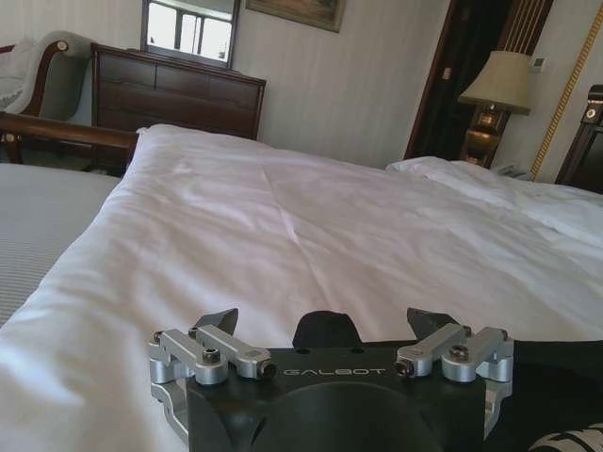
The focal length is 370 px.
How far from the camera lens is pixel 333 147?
3.550m

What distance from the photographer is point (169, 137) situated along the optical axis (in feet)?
3.743

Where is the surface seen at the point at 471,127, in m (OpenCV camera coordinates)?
(1.120, -0.694, 2.477)

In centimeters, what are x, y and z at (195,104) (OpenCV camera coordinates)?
(-78.4, -91.1, 266.9)

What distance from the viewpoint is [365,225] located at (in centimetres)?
72.6

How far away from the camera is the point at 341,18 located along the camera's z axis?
10.289 ft

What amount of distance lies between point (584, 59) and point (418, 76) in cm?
159.7

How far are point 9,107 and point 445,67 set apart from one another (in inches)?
132.53

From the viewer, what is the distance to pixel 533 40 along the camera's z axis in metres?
2.386

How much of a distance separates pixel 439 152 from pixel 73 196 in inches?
131.08

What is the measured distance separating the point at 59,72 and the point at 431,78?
2.964 meters

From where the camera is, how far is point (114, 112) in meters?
2.553

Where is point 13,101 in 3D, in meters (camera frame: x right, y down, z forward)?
(-1.780, -0.797, 2.254)

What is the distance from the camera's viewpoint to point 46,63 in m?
2.162

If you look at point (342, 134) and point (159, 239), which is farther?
point (342, 134)

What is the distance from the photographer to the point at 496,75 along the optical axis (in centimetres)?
221.7

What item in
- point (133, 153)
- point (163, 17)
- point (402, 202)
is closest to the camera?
point (402, 202)

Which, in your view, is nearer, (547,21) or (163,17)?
(547,21)

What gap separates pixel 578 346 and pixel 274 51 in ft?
10.562

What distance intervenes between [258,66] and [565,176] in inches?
94.28

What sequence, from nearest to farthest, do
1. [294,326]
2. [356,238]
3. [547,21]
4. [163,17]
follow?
1. [294,326]
2. [356,238]
3. [547,21]
4. [163,17]

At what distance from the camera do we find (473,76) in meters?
3.343

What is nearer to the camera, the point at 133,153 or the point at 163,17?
the point at 133,153
